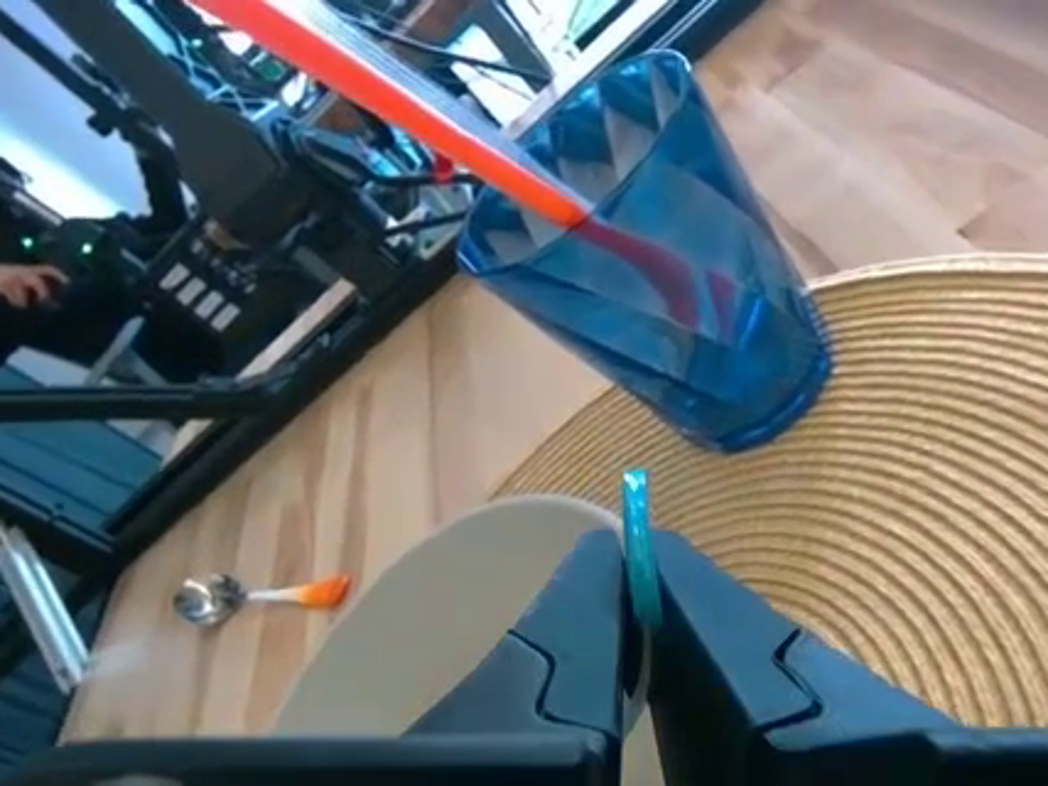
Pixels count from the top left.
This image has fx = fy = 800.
What's the camera's distance to the blue ribbed cup? Round it.
Answer:
Approximately 23 cm
Please, the length of the blue ribbed cup? Round it.
Answer:
Approximately 13 cm
How much distance separates the camera from the white bowl? Round it.
Answer:
Approximately 27 cm
I'd like to know the width of the blue ribbed cup. Round it.
Answer:
Approximately 7 cm
How far off is the white bowl at [440, 605] from the blue ribbed cup at [663, 286]? Round it.
Answer:
Approximately 13 cm
